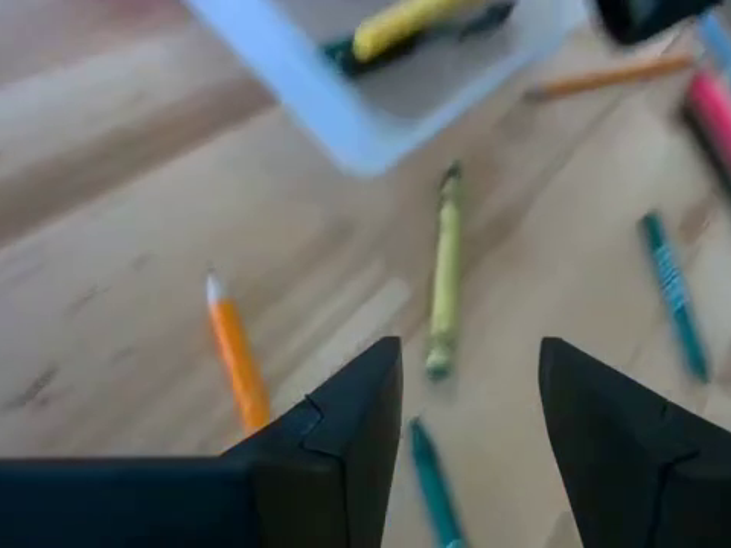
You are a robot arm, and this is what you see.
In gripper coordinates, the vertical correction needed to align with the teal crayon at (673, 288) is 44 millimeters down.
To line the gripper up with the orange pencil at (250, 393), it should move 67 millimeters to the left and 32 millimeters down.
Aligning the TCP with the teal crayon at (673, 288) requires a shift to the right.
